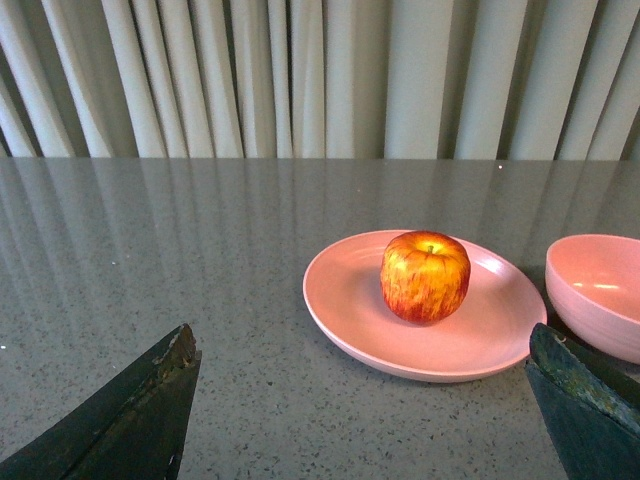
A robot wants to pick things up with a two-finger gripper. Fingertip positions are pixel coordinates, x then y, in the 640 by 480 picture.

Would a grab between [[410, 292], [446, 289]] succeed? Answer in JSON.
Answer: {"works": false, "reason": "too_narrow"}

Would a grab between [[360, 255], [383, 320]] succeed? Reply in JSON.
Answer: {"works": false, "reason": "slips"}

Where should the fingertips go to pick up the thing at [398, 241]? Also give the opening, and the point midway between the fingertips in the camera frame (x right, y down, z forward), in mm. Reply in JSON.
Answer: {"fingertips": [[367, 270], [482, 289]], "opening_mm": 90, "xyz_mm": [83, 27, 319]}

